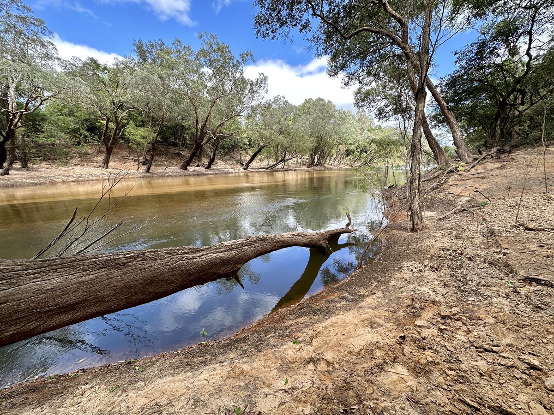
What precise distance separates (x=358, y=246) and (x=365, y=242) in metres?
0.32

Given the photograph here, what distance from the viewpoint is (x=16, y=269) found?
2256 millimetres

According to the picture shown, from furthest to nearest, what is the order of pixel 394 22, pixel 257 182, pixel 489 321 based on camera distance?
pixel 257 182
pixel 394 22
pixel 489 321

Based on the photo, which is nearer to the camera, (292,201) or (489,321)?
(489,321)

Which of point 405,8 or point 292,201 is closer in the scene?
point 405,8

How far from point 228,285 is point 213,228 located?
3.43m

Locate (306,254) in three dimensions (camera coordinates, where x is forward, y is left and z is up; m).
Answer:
(5.80, -0.80, -1.30)

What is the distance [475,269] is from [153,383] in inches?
169

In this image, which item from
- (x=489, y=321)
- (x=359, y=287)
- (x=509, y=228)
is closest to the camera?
(x=489, y=321)

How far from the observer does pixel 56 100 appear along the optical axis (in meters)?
16.1

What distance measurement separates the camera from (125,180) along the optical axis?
1914cm

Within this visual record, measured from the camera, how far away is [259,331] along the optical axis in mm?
2717

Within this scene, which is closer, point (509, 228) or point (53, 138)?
point (509, 228)

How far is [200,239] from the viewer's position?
21.3 feet

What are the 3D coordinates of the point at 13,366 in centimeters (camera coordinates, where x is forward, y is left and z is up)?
(255, 317, -191)

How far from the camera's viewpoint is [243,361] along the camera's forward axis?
204cm

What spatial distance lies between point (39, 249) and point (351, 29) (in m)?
12.6

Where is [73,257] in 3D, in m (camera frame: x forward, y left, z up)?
(2.60, 2.50, -0.62)

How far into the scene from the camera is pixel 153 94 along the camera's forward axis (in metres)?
20.2

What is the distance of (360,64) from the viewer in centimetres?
1045

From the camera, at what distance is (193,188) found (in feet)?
53.7

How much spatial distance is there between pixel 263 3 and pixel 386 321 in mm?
9729

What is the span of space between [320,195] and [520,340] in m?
12.2
